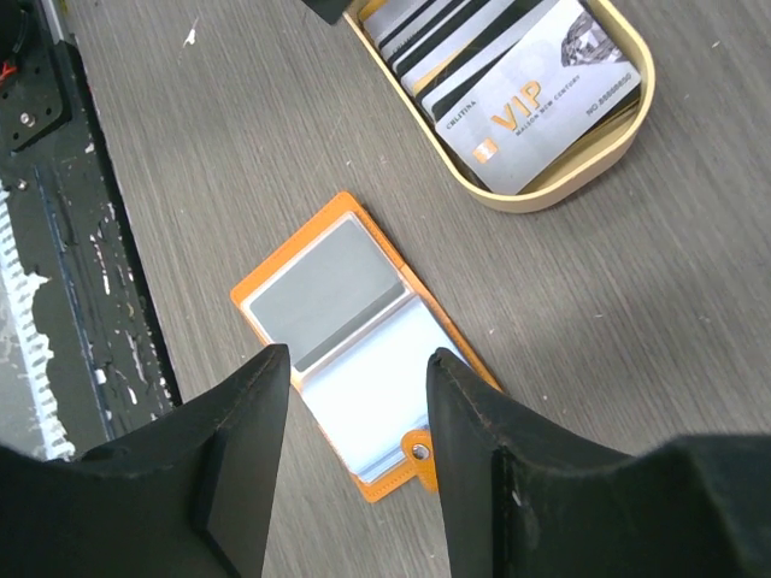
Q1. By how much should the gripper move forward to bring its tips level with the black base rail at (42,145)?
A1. Around 287 millimetres forward.

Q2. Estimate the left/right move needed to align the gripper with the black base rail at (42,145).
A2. My estimate is 261 millimetres to the left.

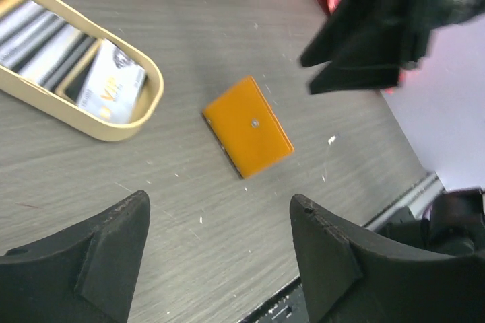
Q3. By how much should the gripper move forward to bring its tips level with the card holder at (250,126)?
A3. Around 174 millimetres forward.

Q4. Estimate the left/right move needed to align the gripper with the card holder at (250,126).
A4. My estimate is 34 millimetres to the right.

